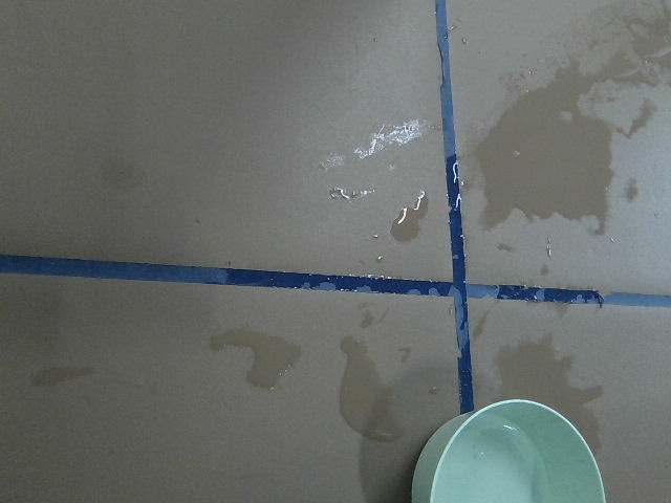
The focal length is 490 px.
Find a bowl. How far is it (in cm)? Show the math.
Location: (514, 451)
Endpoints: (423, 451), (590, 451)
Size in the image = 590 - 423 = 167 px
Real size ~ 10.3 cm
Distance = focal length * real size / size in the image = 490 * 10.3 / 167 = 30.2 cm
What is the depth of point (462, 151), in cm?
36.4
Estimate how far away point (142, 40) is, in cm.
30.5
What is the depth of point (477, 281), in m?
0.34
